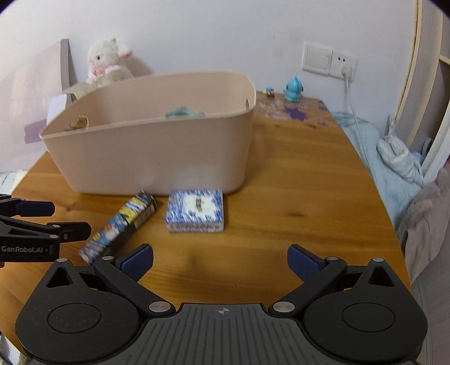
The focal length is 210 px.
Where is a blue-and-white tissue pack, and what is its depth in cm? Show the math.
Location: (193, 210)
Edge pixels: (167, 211), (223, 211)
Size in pixels = 223 - 167 = 56 px
True size ≈ 6.3 cm
Depth = focal length * true size / size in pixels = 210 * 6.3 / 56 = 23.6 cm
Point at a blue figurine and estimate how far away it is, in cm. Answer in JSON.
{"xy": [292, 90], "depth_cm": 49.2}
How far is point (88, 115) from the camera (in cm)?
31.2
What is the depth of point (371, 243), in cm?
21.5
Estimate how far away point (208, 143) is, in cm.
20.0
